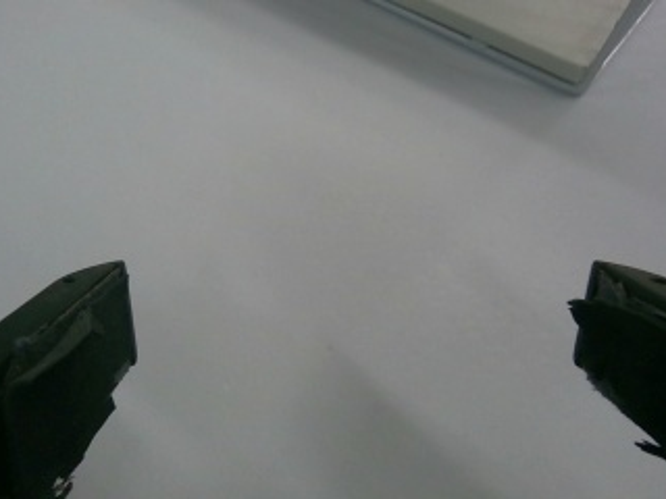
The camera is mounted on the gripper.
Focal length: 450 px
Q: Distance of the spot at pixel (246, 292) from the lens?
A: The depth is 16.5 centimeters.
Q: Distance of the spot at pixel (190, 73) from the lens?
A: The depth is 23.2 centimeters.
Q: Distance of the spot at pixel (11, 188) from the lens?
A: The depth is 18.5 centimeters.
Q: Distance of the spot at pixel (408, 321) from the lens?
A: The depth is 16.3 centimeters.
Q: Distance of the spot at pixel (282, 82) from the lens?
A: The depth is 23.2 centimeters.
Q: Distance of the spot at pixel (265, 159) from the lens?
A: The depth is 20.2 centimeters.
